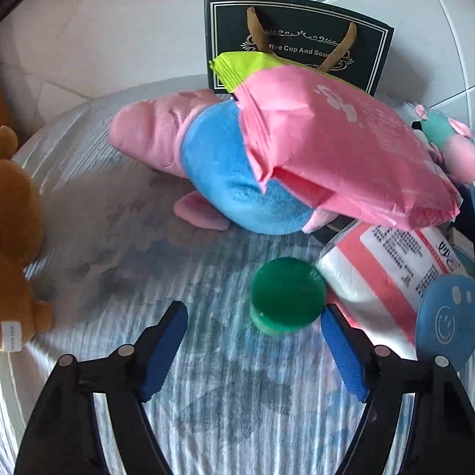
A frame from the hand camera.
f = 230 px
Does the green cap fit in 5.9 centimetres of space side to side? yes
